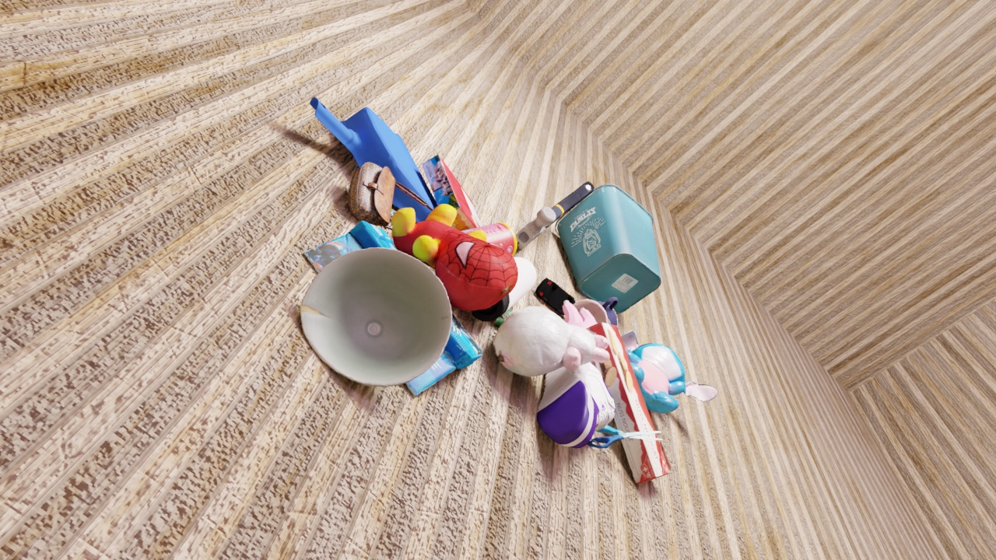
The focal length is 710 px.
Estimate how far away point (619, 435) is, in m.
1.133
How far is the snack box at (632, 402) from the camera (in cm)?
122.4
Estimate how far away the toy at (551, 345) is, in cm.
110.4
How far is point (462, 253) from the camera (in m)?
1.009
